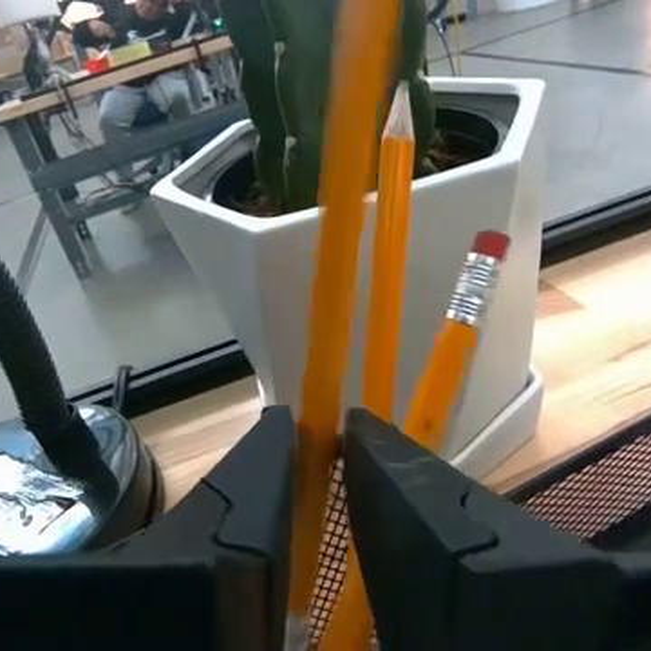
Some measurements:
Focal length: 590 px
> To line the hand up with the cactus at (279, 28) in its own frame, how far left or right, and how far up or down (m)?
left 0.006 meters; up 0.080 meters
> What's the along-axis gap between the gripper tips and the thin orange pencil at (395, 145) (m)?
approx. 0.032 meters
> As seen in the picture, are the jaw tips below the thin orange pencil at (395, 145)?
yes
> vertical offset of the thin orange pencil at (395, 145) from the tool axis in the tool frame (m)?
up 0.050 meters
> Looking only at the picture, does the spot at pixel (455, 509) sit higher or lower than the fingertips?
lower
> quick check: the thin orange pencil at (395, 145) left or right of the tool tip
right
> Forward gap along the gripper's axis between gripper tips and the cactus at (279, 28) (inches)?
approx. 3.7 inches
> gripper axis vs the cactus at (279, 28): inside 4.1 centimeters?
no
